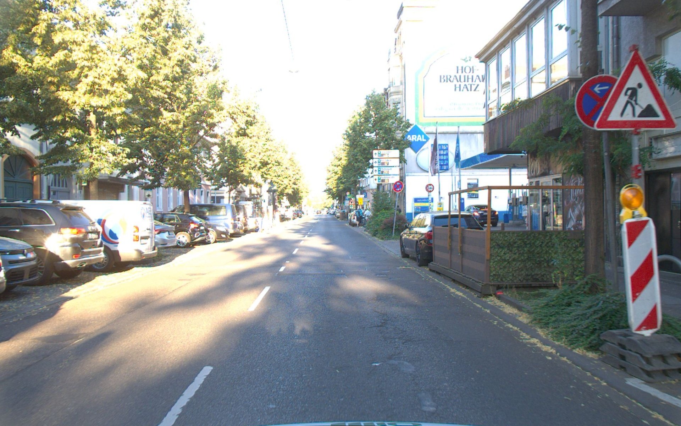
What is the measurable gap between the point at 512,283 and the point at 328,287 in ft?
12.0

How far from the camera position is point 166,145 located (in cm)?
2995

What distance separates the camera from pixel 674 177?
12.7 m

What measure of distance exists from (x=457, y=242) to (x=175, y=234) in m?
12.3

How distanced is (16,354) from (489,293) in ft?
24.1

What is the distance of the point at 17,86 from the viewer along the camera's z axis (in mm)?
16748

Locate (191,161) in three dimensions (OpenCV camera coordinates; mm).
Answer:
(-7562, -2225, 27982)

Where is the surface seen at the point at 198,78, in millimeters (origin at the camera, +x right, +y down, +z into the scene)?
(-7551, -6378, 29330)

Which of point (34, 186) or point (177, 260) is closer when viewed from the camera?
point (177, 260)

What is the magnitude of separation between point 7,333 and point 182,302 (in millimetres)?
2896

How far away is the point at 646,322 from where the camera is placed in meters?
5.38

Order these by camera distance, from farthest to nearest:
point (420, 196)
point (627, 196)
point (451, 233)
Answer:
point (420, 196) > point (627, 196) > point (451, 233)

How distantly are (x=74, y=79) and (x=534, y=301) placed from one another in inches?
575

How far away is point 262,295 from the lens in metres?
10.3

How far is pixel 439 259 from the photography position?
1430 cm

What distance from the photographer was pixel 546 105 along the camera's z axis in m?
14.6

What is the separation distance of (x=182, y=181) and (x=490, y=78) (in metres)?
15.3

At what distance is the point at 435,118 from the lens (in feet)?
173

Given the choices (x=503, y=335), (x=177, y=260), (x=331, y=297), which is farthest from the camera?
(x=177, y=260)

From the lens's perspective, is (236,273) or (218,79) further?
(218,79)

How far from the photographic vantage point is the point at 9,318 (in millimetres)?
8864

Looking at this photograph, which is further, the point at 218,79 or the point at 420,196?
the point at 420,196

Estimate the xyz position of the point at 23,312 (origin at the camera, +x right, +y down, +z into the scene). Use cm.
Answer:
(-525, 160, 931)
